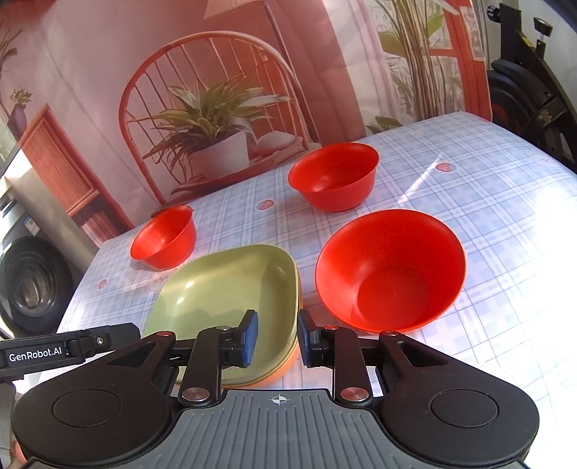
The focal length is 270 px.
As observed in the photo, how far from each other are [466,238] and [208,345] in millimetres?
262

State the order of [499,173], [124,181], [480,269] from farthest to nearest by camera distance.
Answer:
[124,181], [499,173], [480,269]

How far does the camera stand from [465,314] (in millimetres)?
179

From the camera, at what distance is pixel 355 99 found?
1.678 feet

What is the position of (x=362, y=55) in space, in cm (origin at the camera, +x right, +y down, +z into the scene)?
(17.9, -41.2, 43.6)

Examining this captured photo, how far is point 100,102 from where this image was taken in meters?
0.450

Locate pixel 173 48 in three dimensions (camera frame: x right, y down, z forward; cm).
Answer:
(-20.8, -41.0, 39.9)

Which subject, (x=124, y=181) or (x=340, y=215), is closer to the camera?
(x=340, y=215)

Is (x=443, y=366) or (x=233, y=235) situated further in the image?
(x=233, y=235)

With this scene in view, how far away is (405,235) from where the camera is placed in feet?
0.718

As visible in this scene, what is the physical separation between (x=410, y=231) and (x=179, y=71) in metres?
0.523

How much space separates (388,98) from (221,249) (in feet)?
1.625

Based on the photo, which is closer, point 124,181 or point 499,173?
point 499,173

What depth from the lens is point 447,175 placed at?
0.973 ft

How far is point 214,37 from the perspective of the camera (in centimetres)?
39.5

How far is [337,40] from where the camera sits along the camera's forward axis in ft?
1.360

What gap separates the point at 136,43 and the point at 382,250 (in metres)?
0.596

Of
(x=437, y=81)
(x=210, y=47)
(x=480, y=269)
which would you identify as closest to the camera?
(x=480, y=269)

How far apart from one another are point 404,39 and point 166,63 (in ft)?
1.664

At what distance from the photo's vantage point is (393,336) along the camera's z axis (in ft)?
0.277

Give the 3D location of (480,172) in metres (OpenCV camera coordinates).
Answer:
(0.271, -0.105, 0.273)

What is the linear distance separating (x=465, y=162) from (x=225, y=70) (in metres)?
0.467

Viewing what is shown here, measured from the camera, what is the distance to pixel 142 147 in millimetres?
546
